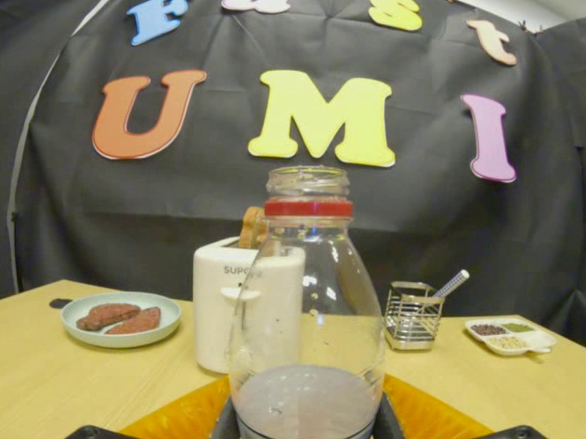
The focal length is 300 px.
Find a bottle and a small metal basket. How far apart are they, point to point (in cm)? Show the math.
Bottle: at (308, 325), depth ≈ 9.6 cm
Small metal basket: at (411, 306), depth ≈ 44.4 cm
Gap across the image ≈ 16.9 cm
Depth gap = 44.4 − 9.6 = 34.8 cm
Total distance = √(gap across the image² + depth gap²) = √(16.9² + 34.8²) = 38.7 cm
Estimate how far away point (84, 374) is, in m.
0.266
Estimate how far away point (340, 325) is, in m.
0.098
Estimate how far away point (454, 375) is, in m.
0.338
